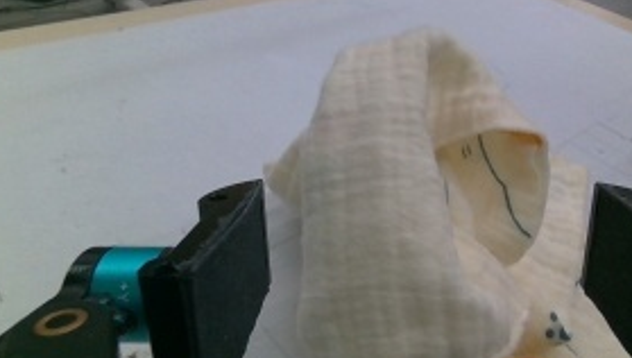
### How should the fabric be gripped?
Pinch a raised fold gently.

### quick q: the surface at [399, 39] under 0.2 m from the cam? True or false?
true

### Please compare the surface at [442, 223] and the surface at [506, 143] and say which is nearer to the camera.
surface at [442, 223]

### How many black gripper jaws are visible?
Two black gripper jaws are visible.

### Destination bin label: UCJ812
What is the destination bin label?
The destination bin label is UCJ812.

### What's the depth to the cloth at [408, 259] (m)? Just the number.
0.132

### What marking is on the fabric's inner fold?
There is a thin, dark curving line on it.

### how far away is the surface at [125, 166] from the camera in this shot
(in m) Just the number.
0.248

